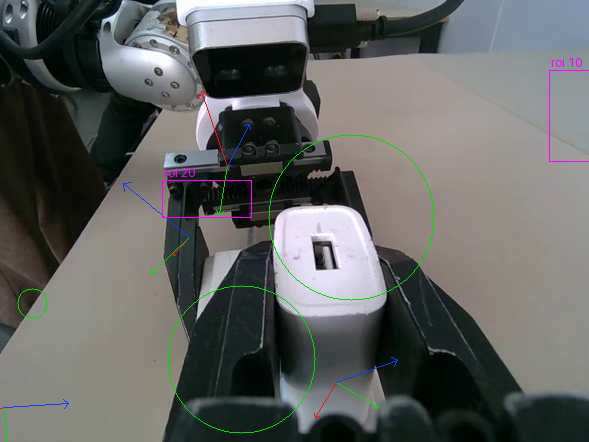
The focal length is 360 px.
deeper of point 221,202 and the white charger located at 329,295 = Point 221,202
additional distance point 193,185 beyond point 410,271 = 7.9 centimetres
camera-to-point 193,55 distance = 12.1 centimetres
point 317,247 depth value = 8.5 centimetres
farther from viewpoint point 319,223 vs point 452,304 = Point 319,223
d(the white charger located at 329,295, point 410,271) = 1.9 centimetres
